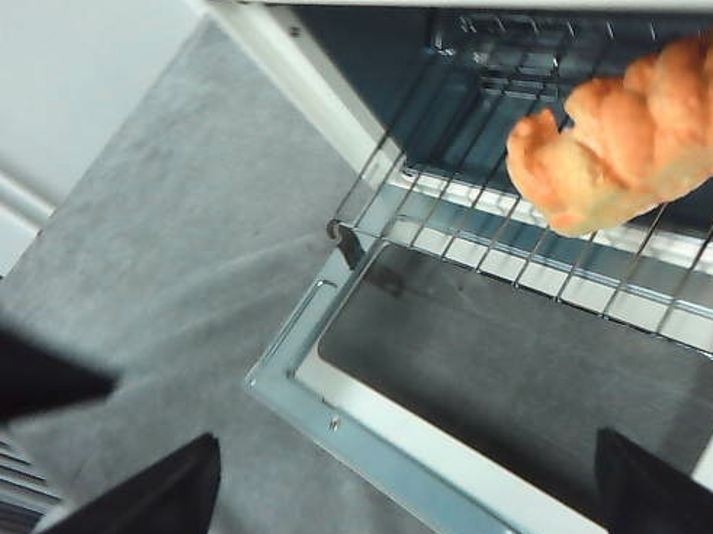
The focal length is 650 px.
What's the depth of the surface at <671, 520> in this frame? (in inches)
~3.4 inches
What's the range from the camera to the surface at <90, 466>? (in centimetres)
~51.4 centimetres
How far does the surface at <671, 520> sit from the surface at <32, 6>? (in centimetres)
~154.7 centimetres
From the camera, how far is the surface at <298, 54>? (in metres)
~0.346 metres
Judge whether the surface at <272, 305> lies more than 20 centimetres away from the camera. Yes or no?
yes
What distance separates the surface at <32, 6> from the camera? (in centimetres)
~136.7 centimetres
